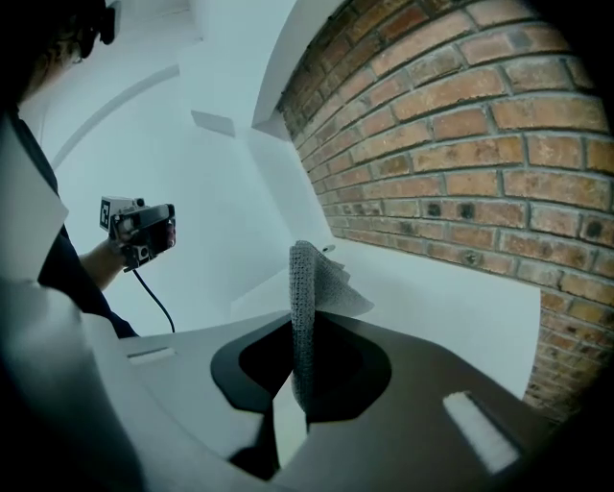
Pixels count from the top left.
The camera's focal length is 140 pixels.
Query: I'd like to know the distance between pixel column 205, row 321 and pixel column 424, row 304.
(a) 135 centimeters (b) 88 centimeters
Result: b
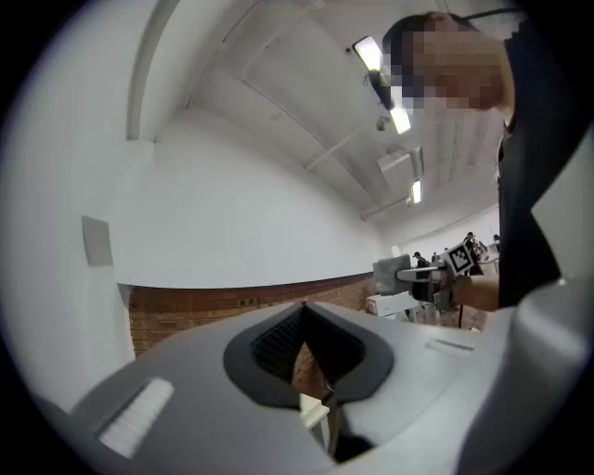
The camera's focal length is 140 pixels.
Query: I'd like to know the distance between pixel column 280, row 281 and pixel column 356, row 284.
(a) 178 centimeters (b) 91 centimeters (c) 684 centimeters (d) 349 centimeters
Result: a
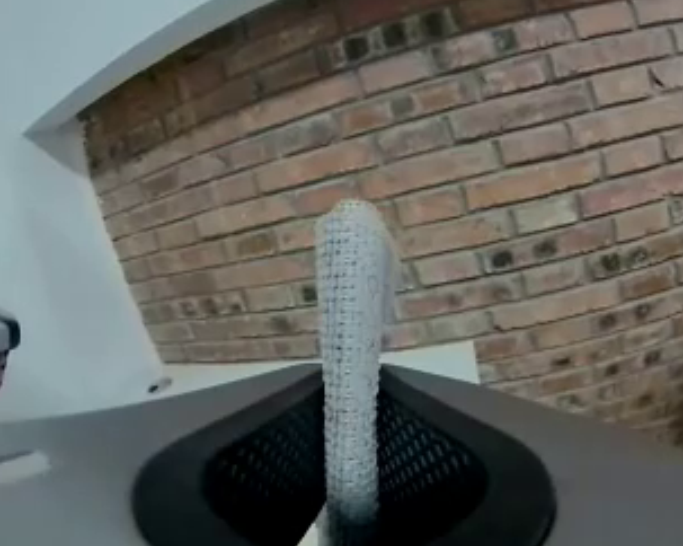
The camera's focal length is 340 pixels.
Query: I'd like to know the distance between pixel column 237, row 319 and pixel column 625, row 319.
(a) 149 centimeters (b) 43 centimeters (c) 80 centimeters (d) 276 centimeters
Result: c
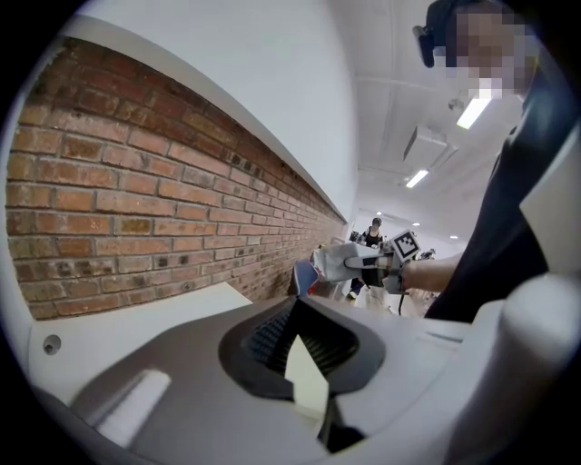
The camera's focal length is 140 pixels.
Query: I'd like to know the distance between pixel column 243, row 239 and pixel column 258, row 275.
(a) 18 centimeters (b) 10 centimeters (c) 61 centimeters (d) 33 centimeters
Result: d
